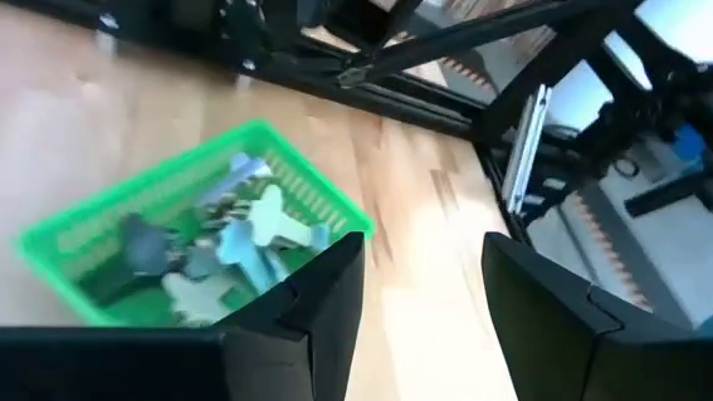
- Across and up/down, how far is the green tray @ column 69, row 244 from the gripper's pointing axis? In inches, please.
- 6.1 inches left, 1.4 inches down
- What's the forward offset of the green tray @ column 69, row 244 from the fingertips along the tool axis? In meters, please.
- approx. 0.066 meters
